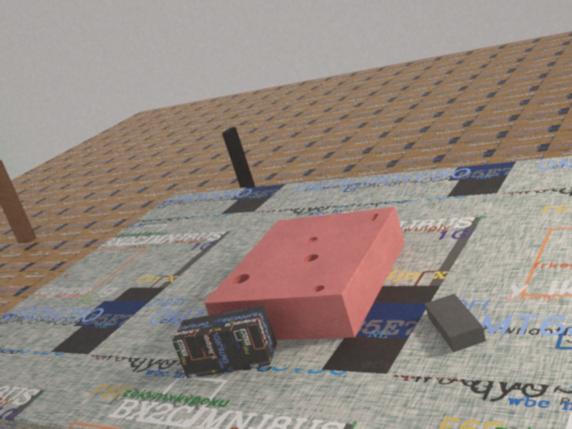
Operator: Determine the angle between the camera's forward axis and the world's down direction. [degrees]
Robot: 70 deg
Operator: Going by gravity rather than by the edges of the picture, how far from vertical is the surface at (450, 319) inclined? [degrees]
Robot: 90 deg
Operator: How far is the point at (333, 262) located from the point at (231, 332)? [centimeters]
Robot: 13.9 centimeters
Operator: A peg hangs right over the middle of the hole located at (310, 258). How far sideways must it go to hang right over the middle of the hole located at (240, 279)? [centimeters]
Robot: 8.2 centimeters
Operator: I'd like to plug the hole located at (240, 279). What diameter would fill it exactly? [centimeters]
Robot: 2.2 centimeters
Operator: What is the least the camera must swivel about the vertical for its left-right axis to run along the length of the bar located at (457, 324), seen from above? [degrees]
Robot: 82 deg
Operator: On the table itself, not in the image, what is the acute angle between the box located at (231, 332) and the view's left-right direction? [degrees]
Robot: 10 deg
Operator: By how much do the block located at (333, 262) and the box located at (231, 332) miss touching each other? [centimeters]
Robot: 0.7 centimeters
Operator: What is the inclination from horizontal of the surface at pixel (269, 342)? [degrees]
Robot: 90 deg
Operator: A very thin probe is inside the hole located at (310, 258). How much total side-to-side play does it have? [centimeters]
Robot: 1.8 centimeters
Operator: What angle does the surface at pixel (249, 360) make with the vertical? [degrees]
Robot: 0 deg
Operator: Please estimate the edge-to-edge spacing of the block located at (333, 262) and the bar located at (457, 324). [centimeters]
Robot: 6.8 centimeters
